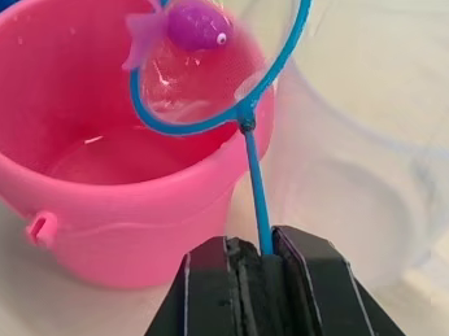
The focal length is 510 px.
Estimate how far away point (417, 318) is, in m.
0.24
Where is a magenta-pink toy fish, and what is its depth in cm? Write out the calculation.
Position in the image: (195, 26)
Edge pixels: (127, 19), (231, 28)
Apparent span = sqrt((231 - 127)^2 + (28 - 19)^2) = 104 px
Actual span: about 3.7 cm
Depth = focal length * actual span / apparent span = 510 * 3.7 / 104 = 18.1 cm
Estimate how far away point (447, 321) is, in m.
0.24
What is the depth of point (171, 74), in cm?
19.5
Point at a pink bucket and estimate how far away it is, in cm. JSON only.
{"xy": [121, 197], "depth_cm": 15.9}
